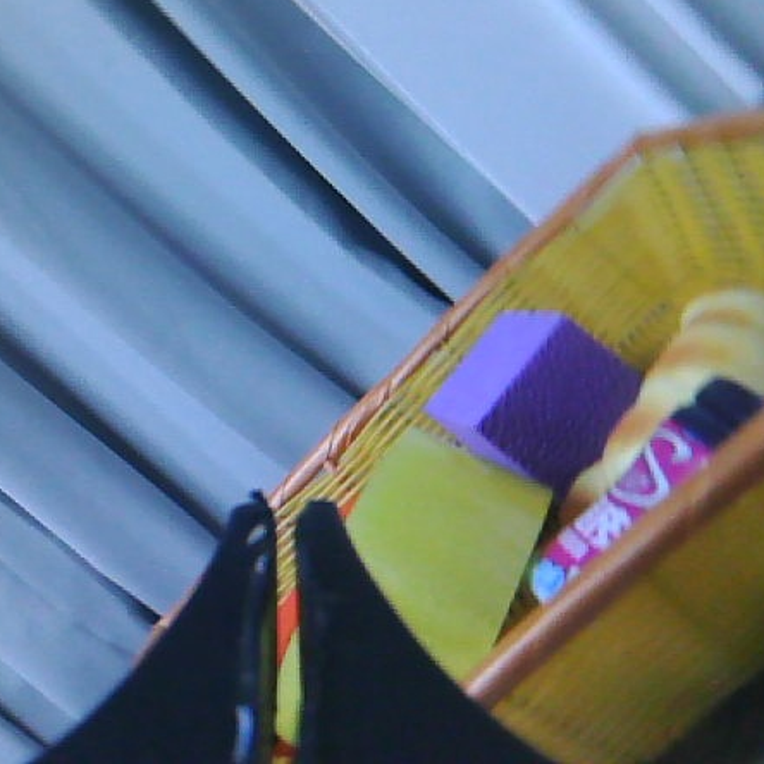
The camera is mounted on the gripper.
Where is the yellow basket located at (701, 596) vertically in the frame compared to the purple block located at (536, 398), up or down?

Down.

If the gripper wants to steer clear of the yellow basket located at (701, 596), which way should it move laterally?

Left.

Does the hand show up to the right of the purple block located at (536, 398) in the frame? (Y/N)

N.

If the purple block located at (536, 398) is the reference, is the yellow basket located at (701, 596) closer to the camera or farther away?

Closer.

